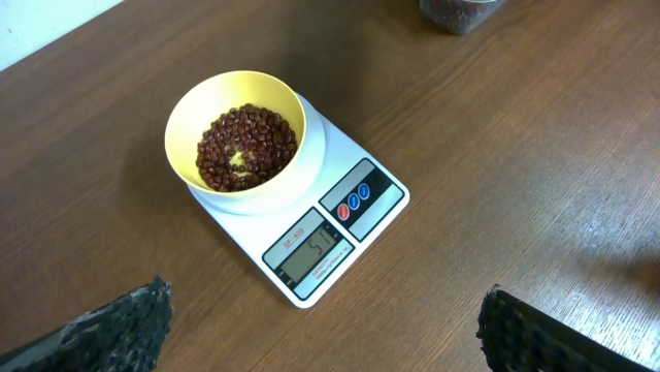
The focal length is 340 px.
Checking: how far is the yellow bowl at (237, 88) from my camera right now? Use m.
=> 0.316m, roughly.
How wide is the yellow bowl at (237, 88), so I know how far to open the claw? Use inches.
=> Something like 4.7in.
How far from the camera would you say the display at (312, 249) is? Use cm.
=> Close to 30.6cm.
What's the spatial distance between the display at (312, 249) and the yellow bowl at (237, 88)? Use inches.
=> Best guess: 6.6in.
